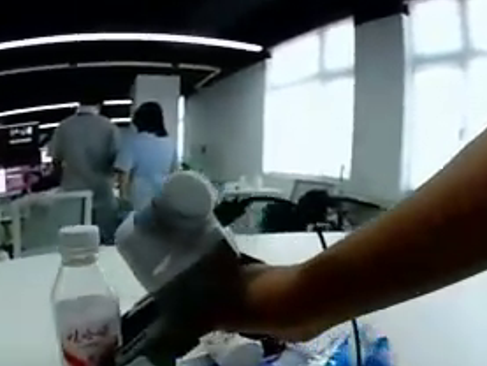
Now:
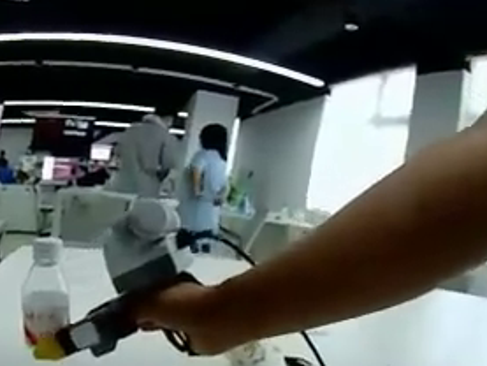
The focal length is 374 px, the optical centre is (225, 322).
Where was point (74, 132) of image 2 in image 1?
[20, 140]
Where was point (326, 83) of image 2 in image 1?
[264, 47]
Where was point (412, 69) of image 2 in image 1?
[349, 20]
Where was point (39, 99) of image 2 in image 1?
out of view
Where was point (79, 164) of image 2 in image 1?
[31, 170]
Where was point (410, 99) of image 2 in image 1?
[352, 50]
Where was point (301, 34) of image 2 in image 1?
[232, 3]
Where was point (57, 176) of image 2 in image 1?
[10, 187]
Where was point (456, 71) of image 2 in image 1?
[394, 16]
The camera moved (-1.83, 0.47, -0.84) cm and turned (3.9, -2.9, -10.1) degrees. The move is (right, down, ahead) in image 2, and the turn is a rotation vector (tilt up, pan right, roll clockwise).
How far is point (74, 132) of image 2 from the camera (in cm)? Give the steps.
Same point in image 1: (20, 140)
Lens distortion: too large to triangulate
Depth ≈ 291.7 cm
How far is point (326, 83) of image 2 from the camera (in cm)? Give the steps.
Same point in image 1: (264, 47)
Lens distortion: too large to triangulate
Depth ≈ 408.9 cm
